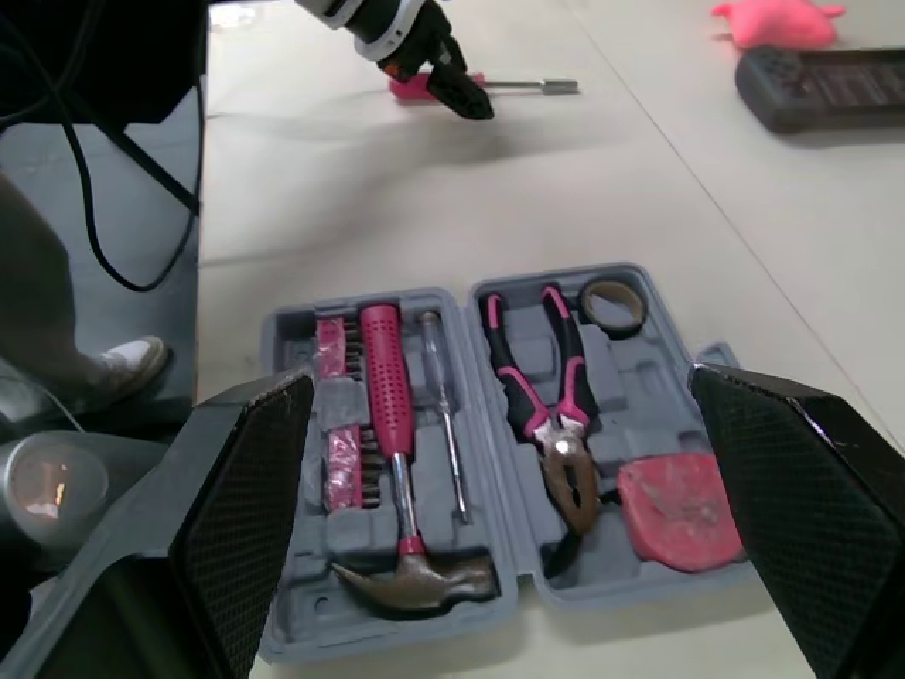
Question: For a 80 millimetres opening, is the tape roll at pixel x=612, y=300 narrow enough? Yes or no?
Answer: yes

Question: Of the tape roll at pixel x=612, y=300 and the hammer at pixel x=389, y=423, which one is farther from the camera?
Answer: tape roll

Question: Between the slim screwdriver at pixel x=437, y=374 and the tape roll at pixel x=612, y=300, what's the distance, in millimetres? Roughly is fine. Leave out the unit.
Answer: 128

